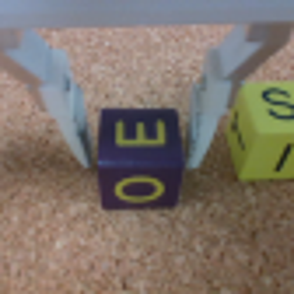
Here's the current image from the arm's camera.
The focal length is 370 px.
I'm wondering whether the purple block at pixel (x=141, y=162) is less wide than 10 millimeters.
No
Let me know the depth of the purple block at pixel (x=141, y=162). I need it in mm.
148 millimeters
